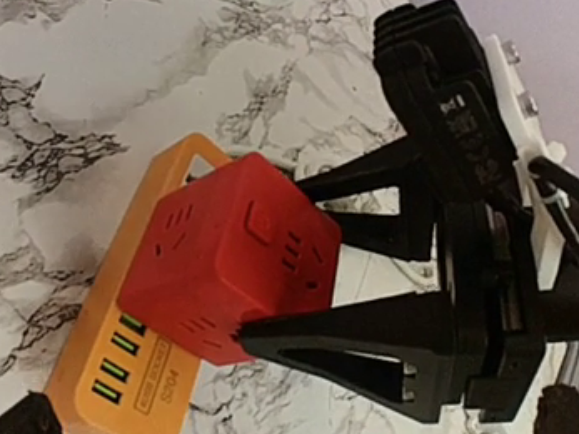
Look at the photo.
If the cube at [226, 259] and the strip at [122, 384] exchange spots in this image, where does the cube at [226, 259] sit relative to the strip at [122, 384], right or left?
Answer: Left.
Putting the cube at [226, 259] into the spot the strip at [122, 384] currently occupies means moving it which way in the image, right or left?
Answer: Left.
